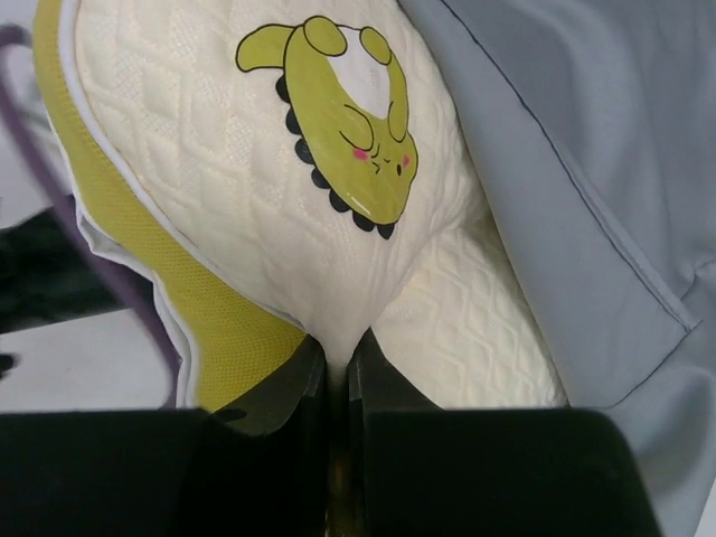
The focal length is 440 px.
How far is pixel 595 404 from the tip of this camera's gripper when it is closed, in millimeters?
166

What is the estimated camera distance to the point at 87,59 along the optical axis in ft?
0.309

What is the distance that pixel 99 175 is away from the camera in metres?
0.106

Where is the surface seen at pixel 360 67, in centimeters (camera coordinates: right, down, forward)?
(0.0, -5.8, 12.4)

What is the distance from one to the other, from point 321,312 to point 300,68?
0.063 meters

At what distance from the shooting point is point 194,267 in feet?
0.384

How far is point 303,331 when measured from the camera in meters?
0.121

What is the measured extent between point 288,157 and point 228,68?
25 millimetres

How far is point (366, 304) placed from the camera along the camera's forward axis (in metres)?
0.118

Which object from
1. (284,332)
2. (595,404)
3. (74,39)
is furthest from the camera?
(595,404)

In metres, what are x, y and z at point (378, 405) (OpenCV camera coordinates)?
(0.003, 0.024, 0.077)

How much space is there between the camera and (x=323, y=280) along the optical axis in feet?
0.365

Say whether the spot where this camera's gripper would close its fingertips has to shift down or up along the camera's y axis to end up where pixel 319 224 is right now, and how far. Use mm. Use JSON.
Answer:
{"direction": "up", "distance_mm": 31}

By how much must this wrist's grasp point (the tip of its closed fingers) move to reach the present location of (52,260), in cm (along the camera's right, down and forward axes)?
(-15.4, -2.5, 7.2)

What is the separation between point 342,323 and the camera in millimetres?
115

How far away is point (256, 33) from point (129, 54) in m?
0.030

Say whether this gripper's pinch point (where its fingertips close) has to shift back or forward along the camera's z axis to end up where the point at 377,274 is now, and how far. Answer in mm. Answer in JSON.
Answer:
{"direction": "back", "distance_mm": 29}

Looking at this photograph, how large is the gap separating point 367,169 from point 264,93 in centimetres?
3.3

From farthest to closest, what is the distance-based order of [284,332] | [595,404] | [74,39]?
[595,404] > [284,332] > [74,39]

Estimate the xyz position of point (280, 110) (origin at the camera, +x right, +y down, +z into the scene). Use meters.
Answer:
(-0.020, -0.040, 0.107)

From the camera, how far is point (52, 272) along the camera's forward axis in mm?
222

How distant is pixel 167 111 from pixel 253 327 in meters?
0.060

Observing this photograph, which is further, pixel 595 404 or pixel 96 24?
pixel 595 404

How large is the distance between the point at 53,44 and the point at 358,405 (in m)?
0.100

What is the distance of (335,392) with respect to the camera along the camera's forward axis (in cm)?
9.8
